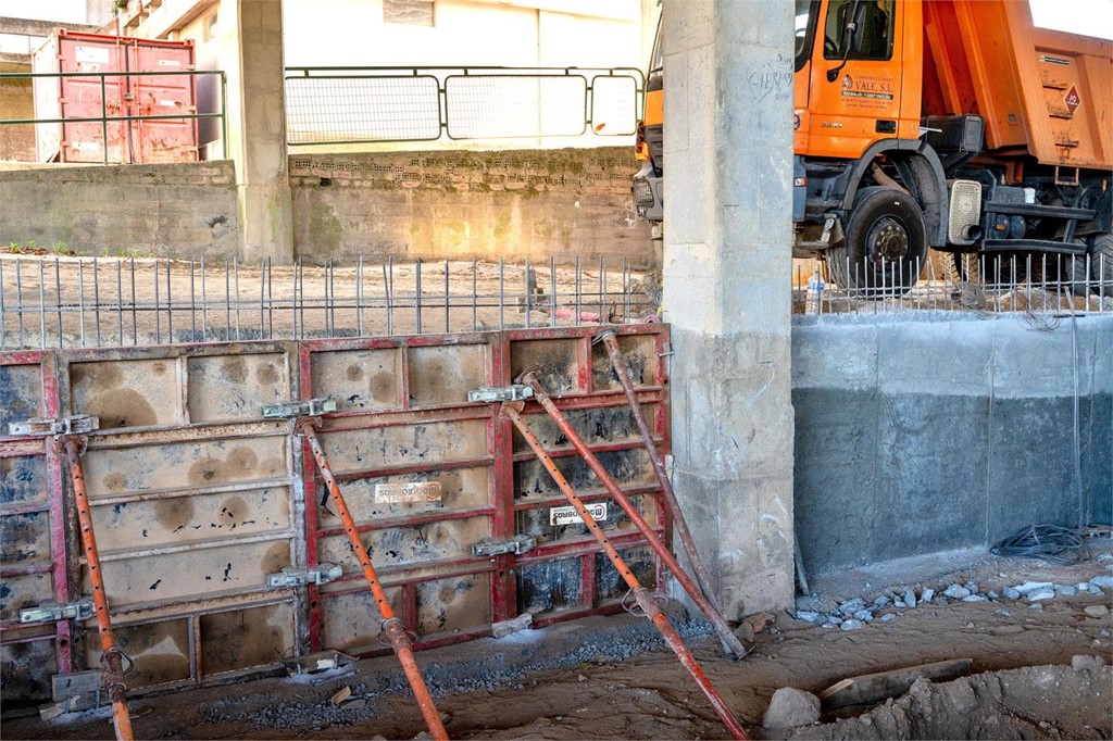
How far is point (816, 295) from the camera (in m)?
8.750
